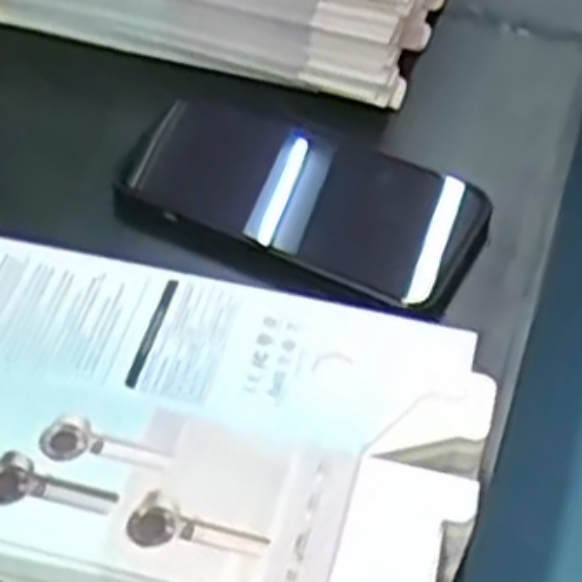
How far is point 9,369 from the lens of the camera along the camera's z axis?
1.292 ft

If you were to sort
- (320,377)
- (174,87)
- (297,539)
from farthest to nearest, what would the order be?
(174,87) > (320,377) > (297,539)

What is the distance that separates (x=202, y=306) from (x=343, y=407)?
0.07 meters

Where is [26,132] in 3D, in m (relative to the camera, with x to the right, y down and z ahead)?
(-0.127, -0.076, 0.551)

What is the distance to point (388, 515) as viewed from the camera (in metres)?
0.36

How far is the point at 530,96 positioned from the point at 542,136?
0.082 feet

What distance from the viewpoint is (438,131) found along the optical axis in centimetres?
53.8

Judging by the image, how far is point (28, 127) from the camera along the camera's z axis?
552 mm

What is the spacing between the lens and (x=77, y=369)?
391 mm

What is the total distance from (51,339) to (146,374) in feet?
0.13

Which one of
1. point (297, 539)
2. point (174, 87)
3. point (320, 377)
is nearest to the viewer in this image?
point (297, 539)

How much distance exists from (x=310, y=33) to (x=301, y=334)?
170 mm

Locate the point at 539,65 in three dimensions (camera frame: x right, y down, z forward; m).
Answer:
(0.119, -0.108, 0.559)

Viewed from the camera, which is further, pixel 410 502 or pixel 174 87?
pixel 174 87

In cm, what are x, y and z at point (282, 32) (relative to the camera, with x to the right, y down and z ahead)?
(-0.4, -11.5, 51.6)

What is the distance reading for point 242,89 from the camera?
54.0cm

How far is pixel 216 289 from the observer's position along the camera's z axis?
0.41 m

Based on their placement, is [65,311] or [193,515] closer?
[193,515]

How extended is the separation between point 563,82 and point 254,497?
28.9 centimetres

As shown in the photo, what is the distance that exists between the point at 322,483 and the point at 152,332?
0.272ft

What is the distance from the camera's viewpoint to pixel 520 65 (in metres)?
0.56

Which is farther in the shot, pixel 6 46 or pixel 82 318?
pixel 6 46

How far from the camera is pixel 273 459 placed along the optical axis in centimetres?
36.8
